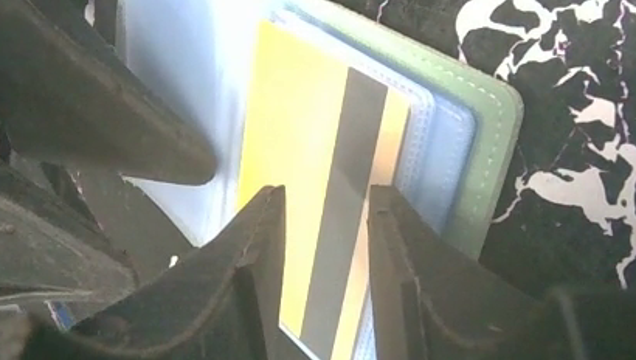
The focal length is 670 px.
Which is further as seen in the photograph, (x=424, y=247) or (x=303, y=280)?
(x=303, y=280)

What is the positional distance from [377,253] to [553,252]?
3.9 centimetres

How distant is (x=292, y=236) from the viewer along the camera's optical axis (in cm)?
18.9

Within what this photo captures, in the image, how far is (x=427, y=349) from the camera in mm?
70

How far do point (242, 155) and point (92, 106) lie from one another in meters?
0.049

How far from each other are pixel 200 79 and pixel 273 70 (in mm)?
36

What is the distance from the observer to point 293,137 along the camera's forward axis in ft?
0.598

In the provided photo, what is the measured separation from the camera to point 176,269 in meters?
0.098

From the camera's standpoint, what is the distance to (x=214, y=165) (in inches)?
8.39

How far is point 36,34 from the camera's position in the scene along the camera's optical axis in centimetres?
19.5

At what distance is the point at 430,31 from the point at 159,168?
104mm

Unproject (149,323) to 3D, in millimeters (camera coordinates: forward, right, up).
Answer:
(74, -18, -15)

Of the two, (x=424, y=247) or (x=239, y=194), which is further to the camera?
(x=239, y=194)

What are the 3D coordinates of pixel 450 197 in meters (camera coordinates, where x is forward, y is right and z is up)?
(0.151, 0.030, -0.004)

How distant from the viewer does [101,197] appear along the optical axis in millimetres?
308

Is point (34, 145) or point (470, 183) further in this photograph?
point (34, 145)

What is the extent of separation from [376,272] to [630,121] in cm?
5.6

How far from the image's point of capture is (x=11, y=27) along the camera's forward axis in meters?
0.195

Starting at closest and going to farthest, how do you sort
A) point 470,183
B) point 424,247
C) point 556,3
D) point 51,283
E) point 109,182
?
point 424,247 < point 556,3 < point 470,183 < point 51,283 < point 109,182

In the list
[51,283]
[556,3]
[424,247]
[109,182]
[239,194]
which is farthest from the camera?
[109,182]

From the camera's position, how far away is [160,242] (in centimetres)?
27.4

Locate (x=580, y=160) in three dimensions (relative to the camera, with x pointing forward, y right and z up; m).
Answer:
(0.129, 0.051, 0.004)

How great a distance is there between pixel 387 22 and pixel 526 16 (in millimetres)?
37
